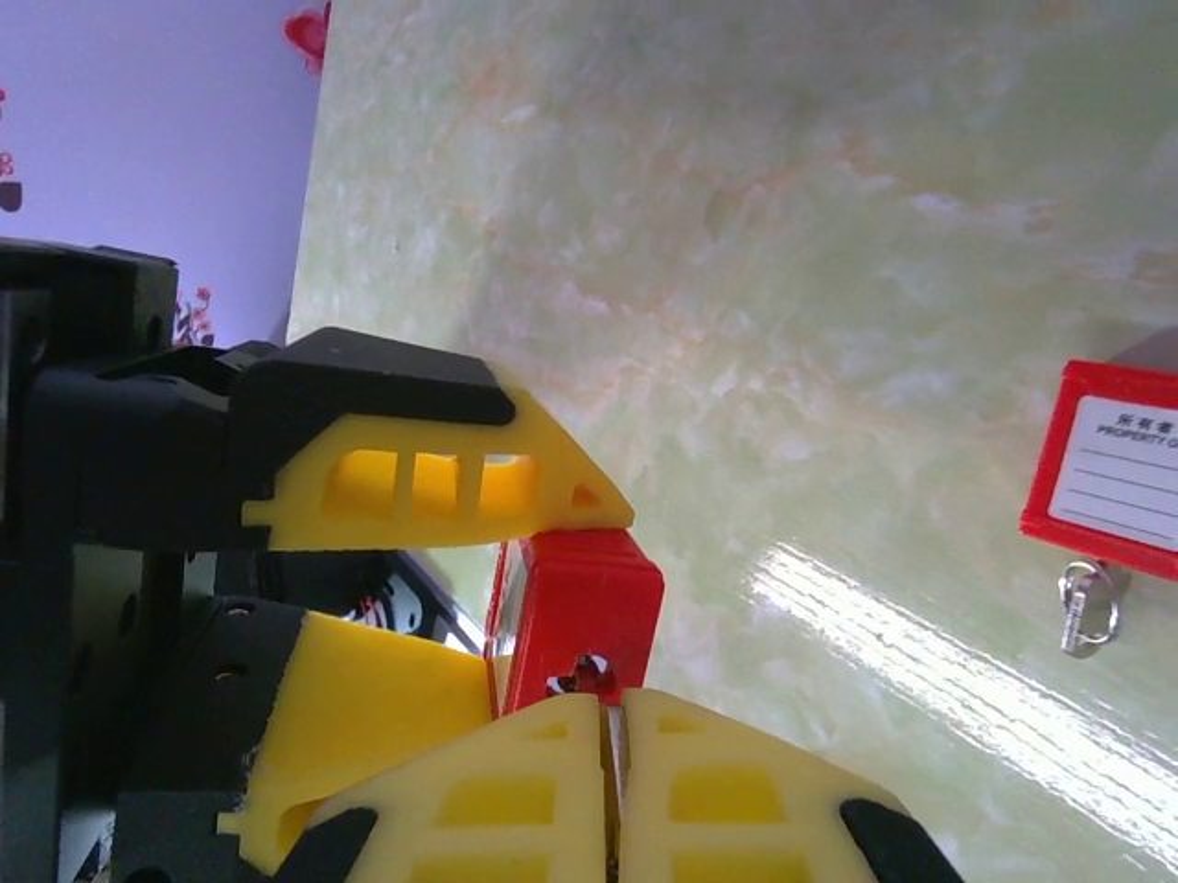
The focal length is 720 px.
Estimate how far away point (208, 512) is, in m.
0.09
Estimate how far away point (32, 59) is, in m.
0.54
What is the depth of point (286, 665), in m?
0.13
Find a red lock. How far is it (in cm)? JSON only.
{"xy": [1101, 501], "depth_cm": 16.6}
